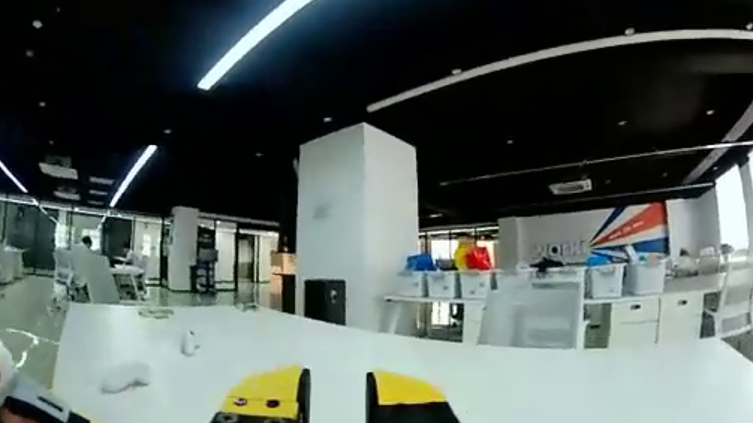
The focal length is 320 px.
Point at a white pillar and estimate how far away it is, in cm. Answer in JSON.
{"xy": [358, 224], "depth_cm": 309.3}
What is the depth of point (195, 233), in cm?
670.7
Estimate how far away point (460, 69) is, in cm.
233.0
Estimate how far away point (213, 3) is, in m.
1.850
